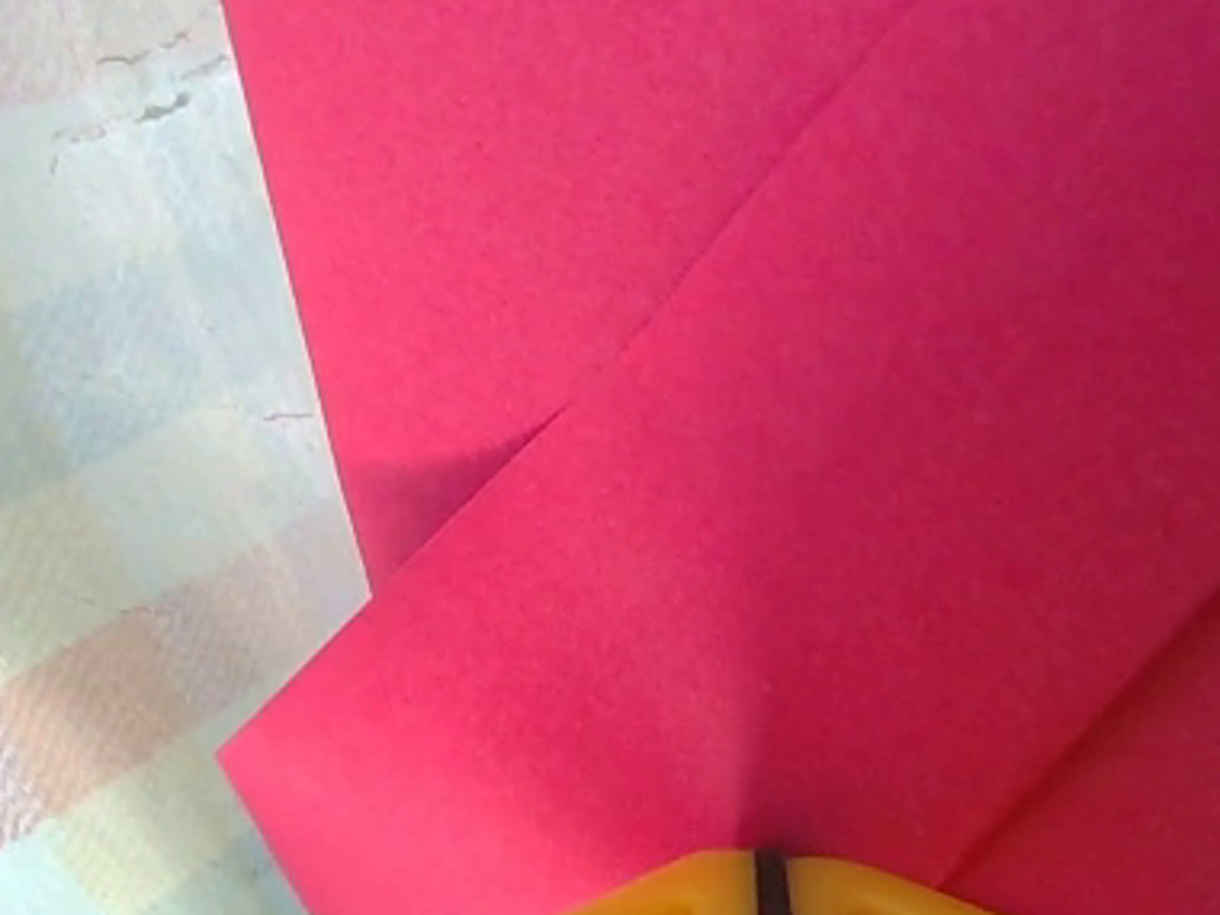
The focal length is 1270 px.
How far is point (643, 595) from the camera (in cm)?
7.8
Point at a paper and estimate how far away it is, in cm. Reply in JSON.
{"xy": [1186, 155], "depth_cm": 4.8}
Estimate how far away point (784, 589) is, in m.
0.072
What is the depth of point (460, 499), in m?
0.090
